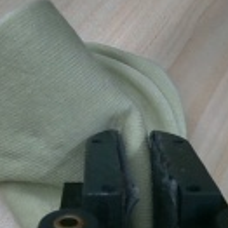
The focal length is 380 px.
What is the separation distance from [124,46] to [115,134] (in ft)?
0.244

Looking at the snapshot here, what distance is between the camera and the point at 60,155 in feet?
0.317

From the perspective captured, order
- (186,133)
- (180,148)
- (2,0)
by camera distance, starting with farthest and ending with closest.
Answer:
(2,0) → (186,133) → (180,148)

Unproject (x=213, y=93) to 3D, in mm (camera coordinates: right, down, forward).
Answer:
(40, -8, 155)

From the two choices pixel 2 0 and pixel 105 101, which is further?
pixel 2 0

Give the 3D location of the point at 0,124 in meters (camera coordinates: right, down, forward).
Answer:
(-0.029, 0.003, 0.097)

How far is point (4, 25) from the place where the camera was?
9.1 centimetres

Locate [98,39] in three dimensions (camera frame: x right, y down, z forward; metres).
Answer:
(-0.007, -0.032, 0.163)

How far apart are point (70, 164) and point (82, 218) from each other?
0.117ft

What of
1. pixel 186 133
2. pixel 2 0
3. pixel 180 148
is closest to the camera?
pixel 180 148

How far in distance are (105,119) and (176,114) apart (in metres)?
0.048

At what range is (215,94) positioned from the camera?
155 mm

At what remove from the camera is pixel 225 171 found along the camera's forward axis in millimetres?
139

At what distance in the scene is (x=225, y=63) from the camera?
16.3 cm

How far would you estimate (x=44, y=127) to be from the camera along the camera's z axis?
0.096 metres

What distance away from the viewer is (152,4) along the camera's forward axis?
17.6cm

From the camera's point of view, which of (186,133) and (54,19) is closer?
(54,19)

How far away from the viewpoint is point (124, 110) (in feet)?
0.330

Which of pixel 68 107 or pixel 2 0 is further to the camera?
pixel 2 0

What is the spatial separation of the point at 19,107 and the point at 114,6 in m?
0.093

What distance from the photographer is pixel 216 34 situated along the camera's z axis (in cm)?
17.1

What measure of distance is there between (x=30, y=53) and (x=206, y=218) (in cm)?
5.7
